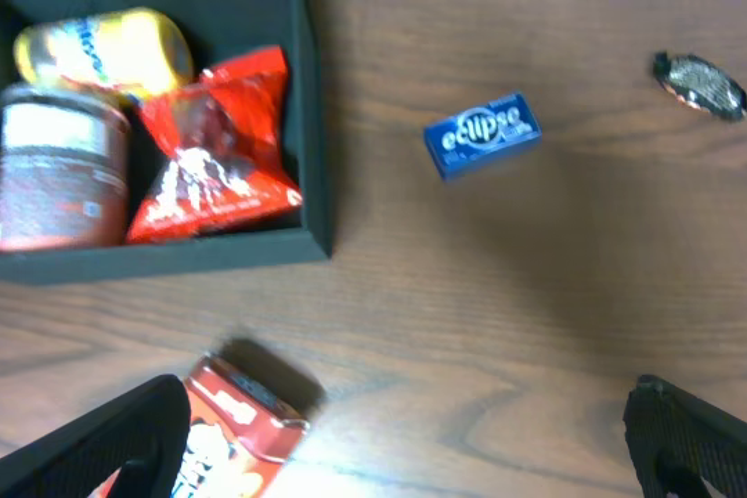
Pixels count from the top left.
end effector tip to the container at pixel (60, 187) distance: 26 cm
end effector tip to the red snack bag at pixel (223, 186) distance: 21 cm
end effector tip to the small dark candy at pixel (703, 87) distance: 37 cm
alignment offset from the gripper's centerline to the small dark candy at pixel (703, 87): right 22 cm; up 4 cm
